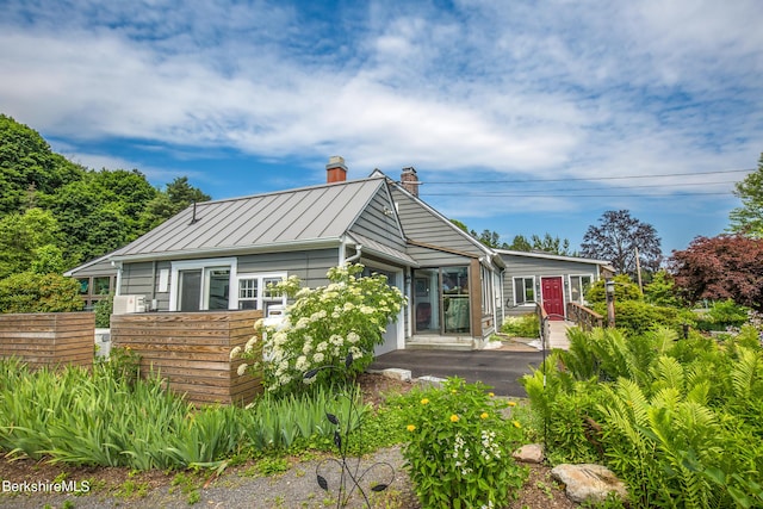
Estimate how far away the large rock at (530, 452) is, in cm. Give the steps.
Opposite edges: (513, 454), (544, 454)
Real span: about 27.2 cm
Apparent span = 544 - 513 = 31 px
Focal length: about 360 px
Distance = focal length * real span / apparent span = 360 * 27.2 / 31 = 315.9 cm
